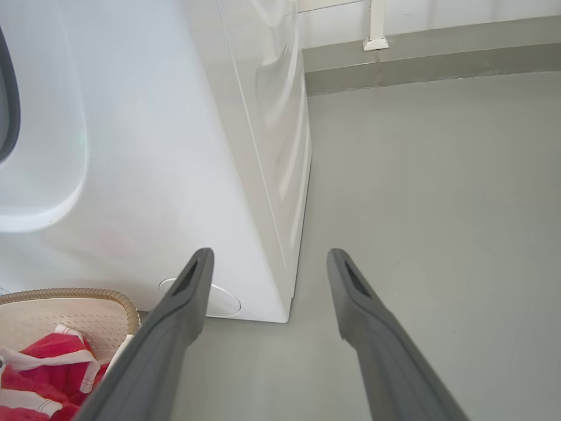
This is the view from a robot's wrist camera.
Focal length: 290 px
[request] Which lies at a shorter distance from the camera: the washing machine seen at [150, 145] or the wall skirting seen at [472, 52]?
[reply] The washing machine.
[request] Which lies at a shorter distance from the camera: the point at [474, 175] or the point at [78, 58]?
[reply] The point at [78, 58].
[request] Which lies at a shorter distance from the camera: the point at [279, 234] or the point at [502, 155]?
[reply] The point at [279, 234].
[request] Which lies at a shorter distance from the camera: the point at [543, 136] or the point at [107, 283]?
[reply] The point at [107, 283].
[request] What distance separates the point at [209, 218] from the camera, in inches? Roughly is fine.
[reply] 9in.
[request] Calculate the distance from the wall skirting seen at [472, 52] to the point at [279, 234]. (in inches) Roughly is fine.
[reply] 31in.
